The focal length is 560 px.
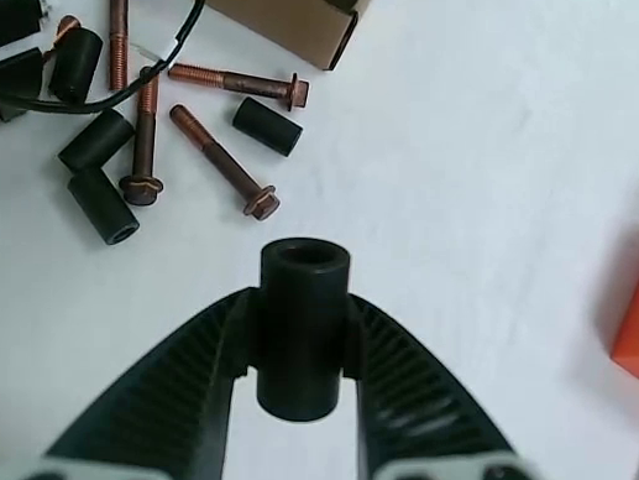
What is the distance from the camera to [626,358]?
0.31 m

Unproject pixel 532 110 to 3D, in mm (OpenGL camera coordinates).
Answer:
(134, 81, -350)

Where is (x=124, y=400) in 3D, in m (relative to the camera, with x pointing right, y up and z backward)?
(-0.034, -0.028, -0.099)

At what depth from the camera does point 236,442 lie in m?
0.26

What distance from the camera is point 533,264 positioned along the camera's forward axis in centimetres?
32.3

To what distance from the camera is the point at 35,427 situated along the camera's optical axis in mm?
244

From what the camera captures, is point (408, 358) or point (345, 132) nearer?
point (408, 358)

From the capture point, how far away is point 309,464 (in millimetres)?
266

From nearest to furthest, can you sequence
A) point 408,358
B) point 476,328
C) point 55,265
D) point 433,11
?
point 408,358, point 55,265, point 476,328, point 433,11

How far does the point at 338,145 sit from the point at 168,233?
0.10m

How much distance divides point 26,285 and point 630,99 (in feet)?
1.24

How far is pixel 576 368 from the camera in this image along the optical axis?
1.027ft

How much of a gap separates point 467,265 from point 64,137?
8.79 inches

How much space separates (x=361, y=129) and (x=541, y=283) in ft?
0.45

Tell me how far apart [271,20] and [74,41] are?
102mm

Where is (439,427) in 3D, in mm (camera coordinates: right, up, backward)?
(20, -31, -93)

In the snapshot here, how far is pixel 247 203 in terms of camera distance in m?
0.28

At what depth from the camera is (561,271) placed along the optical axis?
0.33 m

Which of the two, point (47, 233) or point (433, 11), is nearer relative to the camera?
point (47, 233)

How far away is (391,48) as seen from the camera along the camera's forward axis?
0.34 metres

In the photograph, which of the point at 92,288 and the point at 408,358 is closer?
the point at 408,358

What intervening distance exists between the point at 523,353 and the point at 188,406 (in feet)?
0.83

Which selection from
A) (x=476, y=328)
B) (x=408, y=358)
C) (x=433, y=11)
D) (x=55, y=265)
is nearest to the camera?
(x=408, y=358)
